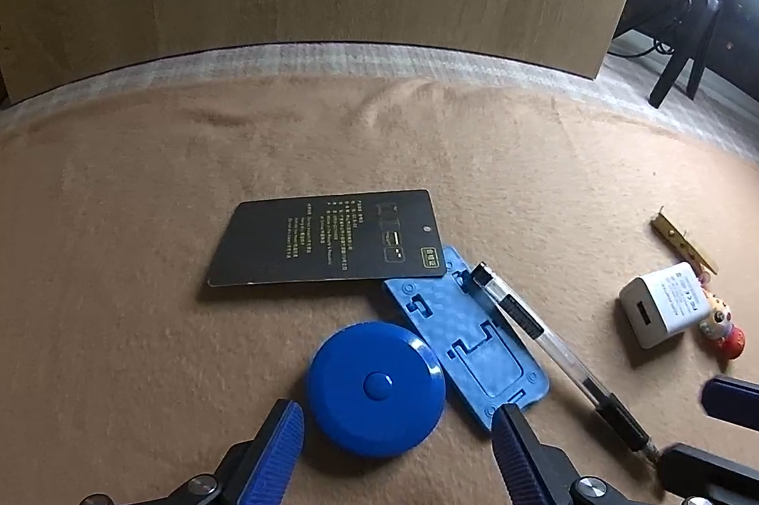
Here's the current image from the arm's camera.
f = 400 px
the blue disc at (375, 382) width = 0.049 m
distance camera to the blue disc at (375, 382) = 0.136 m
